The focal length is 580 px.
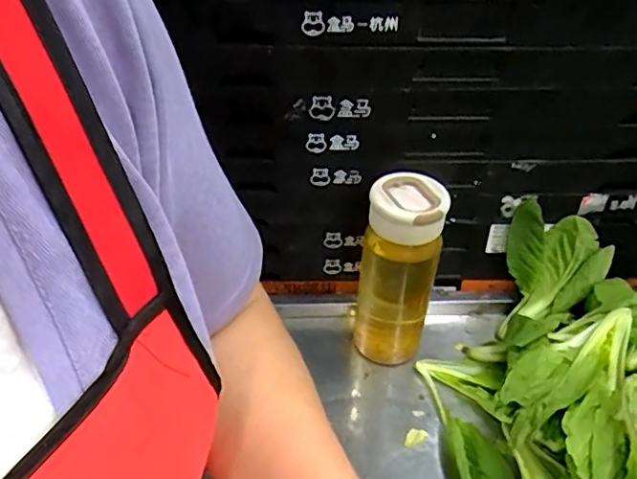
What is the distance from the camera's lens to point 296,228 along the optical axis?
0.616m

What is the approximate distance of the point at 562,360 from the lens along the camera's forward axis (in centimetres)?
50.7

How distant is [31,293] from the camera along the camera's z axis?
199 millimetres

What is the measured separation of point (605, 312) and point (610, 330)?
3.0 cm

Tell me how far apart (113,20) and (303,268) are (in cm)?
44.6

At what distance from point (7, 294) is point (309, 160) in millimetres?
406

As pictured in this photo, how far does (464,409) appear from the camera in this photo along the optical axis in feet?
1.883

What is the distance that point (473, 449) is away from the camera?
53.2 cm

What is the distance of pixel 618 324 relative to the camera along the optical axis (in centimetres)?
51.9

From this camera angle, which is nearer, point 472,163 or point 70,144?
point 70,144

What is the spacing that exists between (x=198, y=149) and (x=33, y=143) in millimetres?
108

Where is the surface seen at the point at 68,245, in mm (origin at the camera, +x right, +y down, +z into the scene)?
(-91, 2, 209)

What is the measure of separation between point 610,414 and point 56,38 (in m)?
0.458

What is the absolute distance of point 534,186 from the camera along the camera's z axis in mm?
594

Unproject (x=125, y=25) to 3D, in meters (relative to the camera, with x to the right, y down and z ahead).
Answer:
(-0.077, -0.085, 0.230)

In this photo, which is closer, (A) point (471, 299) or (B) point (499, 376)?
(B) point (499, 376)

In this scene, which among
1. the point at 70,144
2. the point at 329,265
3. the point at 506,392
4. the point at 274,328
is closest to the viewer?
the point at 70,144

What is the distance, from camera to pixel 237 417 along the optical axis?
1.127 ft

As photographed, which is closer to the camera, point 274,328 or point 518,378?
point 274,328

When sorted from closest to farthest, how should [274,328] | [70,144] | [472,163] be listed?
[70,144]
[274,328]
[472,163]

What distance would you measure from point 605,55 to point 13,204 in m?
0.507

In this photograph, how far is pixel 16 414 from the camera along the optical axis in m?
0.203

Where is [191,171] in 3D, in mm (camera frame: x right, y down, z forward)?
(-63, -34, 288)
